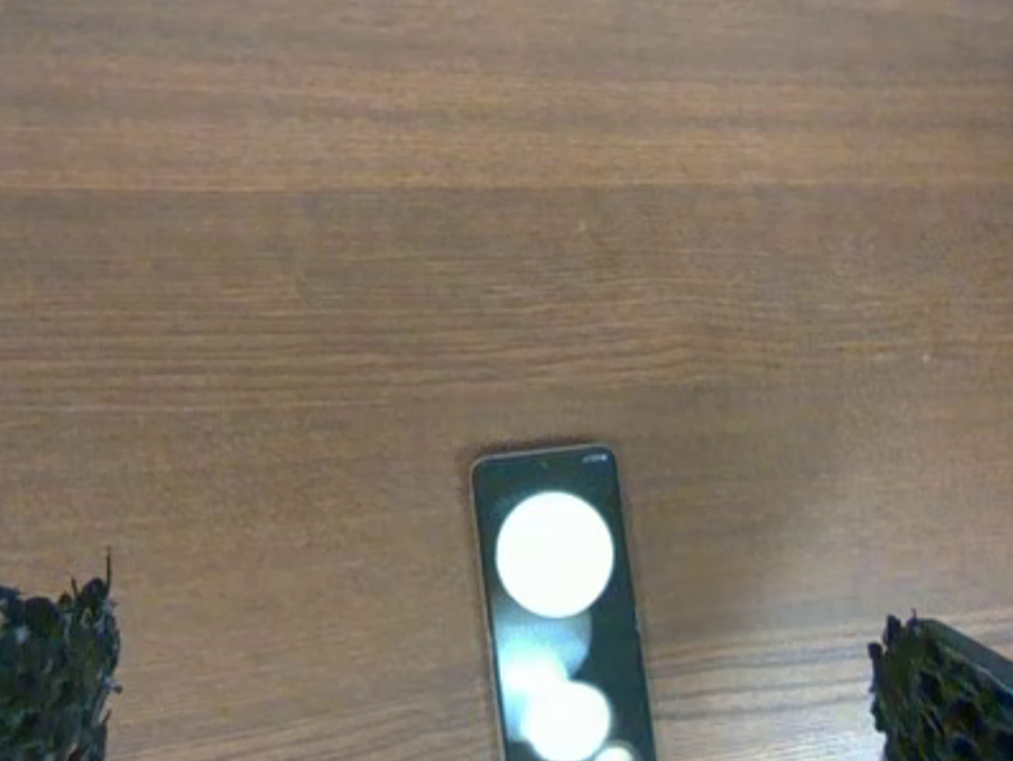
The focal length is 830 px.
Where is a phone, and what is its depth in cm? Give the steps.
Pixel: (557, 583)
Edges: (491, 642), (636, 627)
Size in pixels = √((636 − 491)² + (642 − 627)²) = 146 px
Real size ≈ 6.9 cm
Distance = focal length × real size / size in pixels = 830 × 6.9 / 146 = 39.2 cm
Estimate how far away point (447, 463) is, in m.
0.39
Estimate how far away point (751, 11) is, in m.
0.48
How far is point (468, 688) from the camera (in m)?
0.37
